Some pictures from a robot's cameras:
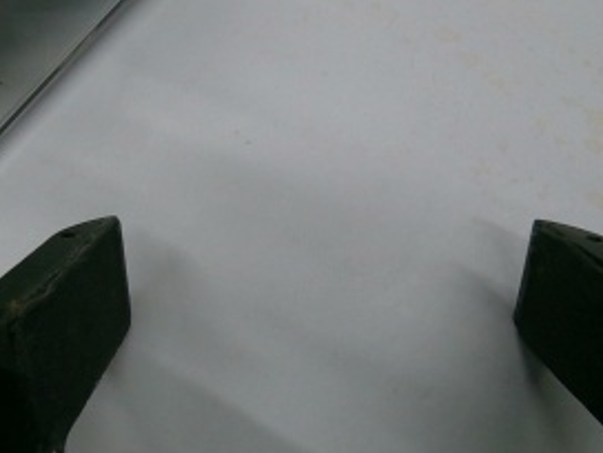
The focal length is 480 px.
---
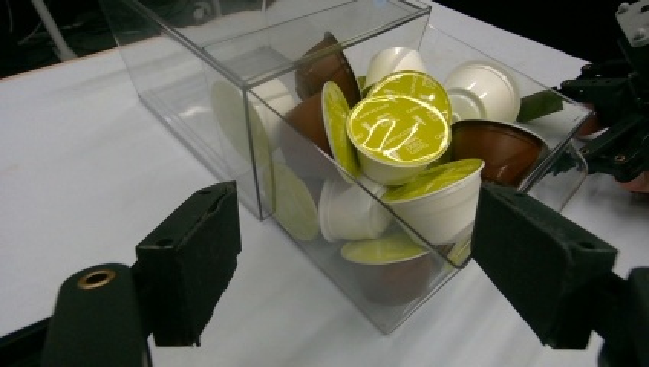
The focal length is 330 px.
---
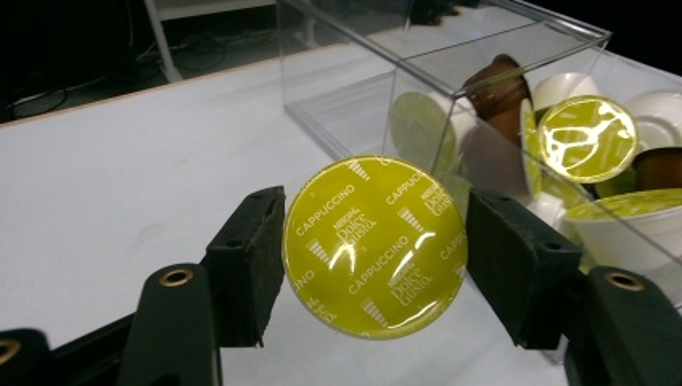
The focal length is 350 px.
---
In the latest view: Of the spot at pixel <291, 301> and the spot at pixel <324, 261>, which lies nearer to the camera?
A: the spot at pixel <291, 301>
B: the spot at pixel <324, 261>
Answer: B: the spot at pixel <324, 261>
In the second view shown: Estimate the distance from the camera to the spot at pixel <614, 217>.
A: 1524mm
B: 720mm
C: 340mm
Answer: C: 340mm
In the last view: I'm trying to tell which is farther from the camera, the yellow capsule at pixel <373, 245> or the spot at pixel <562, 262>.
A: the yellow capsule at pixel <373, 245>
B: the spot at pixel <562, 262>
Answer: A: the yellow capsule at pixel <373, 245>
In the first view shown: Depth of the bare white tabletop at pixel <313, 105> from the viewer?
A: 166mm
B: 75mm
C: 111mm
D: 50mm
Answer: A: 166mm
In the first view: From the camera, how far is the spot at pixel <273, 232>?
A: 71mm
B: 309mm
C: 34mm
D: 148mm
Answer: D: 148mm
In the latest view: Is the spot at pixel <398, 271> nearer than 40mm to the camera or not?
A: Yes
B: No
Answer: B: No
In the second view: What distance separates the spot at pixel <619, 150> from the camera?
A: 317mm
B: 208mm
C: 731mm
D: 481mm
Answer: A: 317mm
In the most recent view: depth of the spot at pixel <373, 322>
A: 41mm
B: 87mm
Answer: B: 87mm
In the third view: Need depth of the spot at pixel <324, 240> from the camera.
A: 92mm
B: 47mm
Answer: A: 92mm
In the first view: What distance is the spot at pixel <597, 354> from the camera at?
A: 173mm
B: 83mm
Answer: B: 83mm
